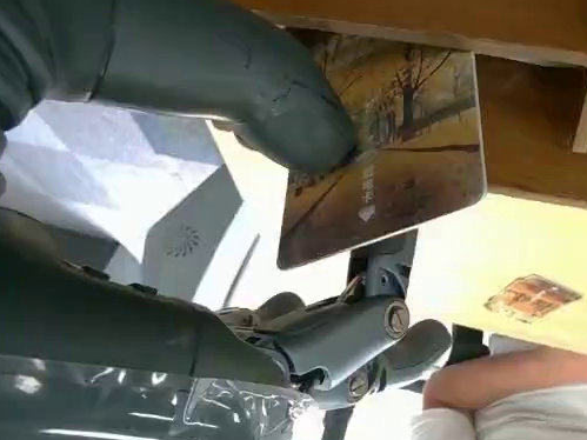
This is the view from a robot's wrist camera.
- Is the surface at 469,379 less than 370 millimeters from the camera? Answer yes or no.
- no
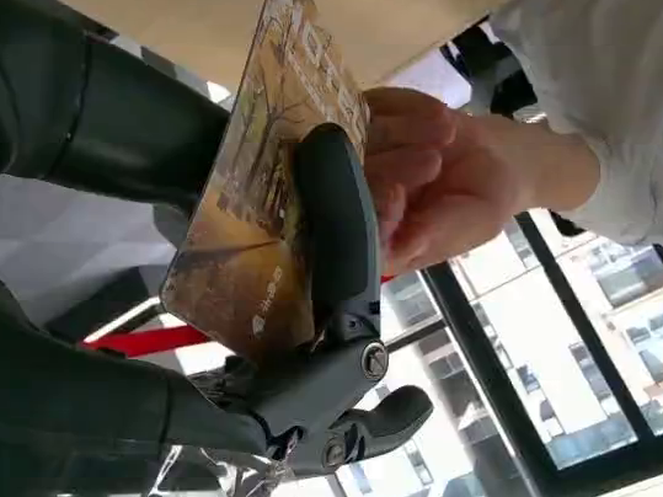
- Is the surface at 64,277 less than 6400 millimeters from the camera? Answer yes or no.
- yes
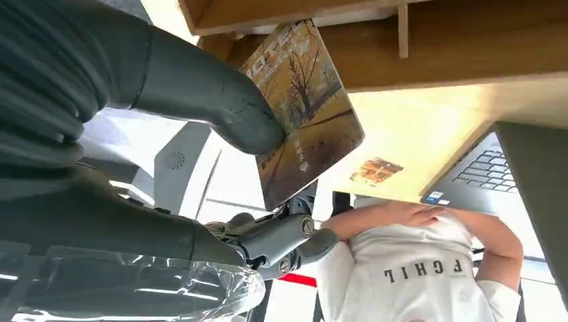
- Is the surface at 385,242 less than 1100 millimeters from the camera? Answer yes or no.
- yes
